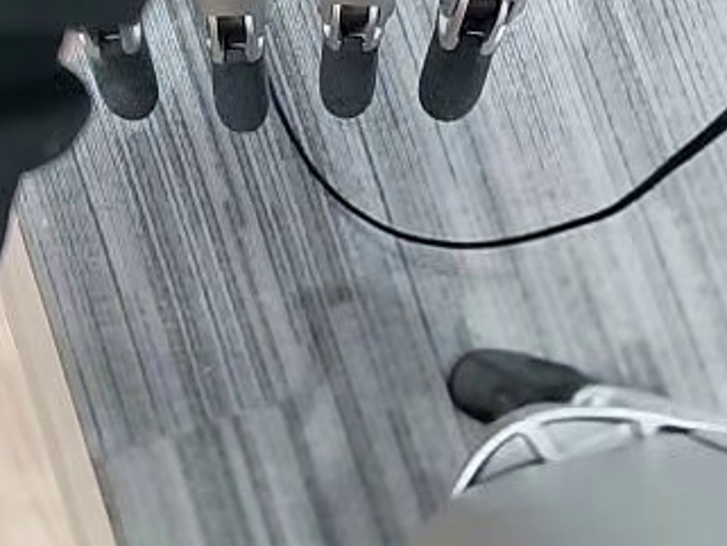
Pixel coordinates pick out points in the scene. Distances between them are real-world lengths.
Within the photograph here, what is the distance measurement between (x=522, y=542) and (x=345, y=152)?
0.484m

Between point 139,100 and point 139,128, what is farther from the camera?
point 139,128

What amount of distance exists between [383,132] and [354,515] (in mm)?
336

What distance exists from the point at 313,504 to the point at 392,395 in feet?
0.398

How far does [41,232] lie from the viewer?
25.75 inches

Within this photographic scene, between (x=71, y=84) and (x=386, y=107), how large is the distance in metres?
0.600

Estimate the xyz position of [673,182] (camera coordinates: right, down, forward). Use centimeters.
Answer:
(23.6, -7.2, 63.4)

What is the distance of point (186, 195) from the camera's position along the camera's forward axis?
0.649 m

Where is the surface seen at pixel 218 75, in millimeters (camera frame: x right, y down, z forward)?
(-39, -54, 192)

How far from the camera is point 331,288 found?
64.3 cm

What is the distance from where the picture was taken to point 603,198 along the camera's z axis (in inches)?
25.01

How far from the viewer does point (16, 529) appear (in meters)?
0.588

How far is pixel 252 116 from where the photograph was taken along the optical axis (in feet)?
0.710

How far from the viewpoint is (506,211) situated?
2.093 feet

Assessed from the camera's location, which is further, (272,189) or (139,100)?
(272,189)

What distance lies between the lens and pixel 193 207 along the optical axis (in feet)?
2.126

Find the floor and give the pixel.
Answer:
[596, 261]

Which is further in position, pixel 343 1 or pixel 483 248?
pixel 483 248
